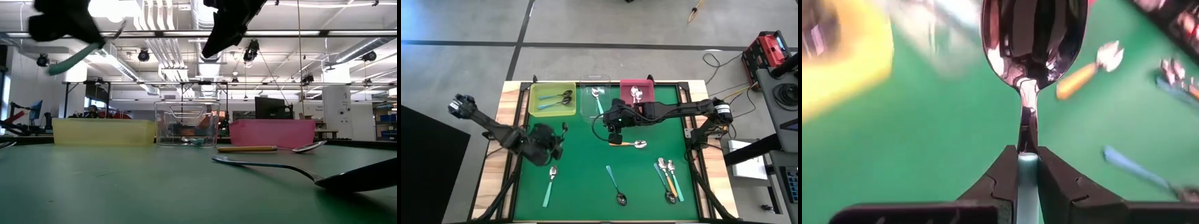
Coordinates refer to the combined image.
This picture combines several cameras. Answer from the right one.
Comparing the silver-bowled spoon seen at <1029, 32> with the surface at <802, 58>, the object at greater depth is the surface at <802, 58>.
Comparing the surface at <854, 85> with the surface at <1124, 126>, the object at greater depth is the surface at <1124, 126>.
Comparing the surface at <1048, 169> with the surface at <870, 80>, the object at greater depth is the surface at <870, 80>.
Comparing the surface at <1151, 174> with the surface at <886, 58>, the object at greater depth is the surface at <1151, 174>.
